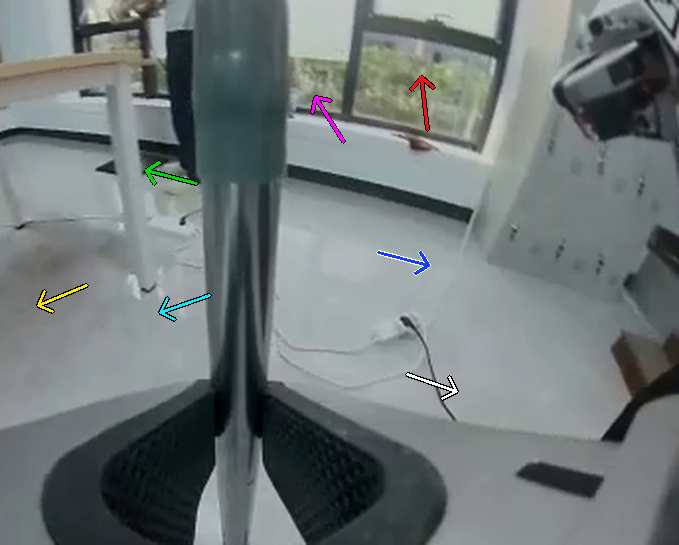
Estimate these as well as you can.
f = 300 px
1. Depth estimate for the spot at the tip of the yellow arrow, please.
approx. 63.9 cm
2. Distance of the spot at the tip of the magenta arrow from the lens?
approx. 188.0 cm
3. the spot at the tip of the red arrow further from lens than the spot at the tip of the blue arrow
yes
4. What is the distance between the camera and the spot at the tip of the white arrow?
approx. 89.7 cm
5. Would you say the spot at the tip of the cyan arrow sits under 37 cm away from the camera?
no
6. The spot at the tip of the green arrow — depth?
approx. 156.1 cm
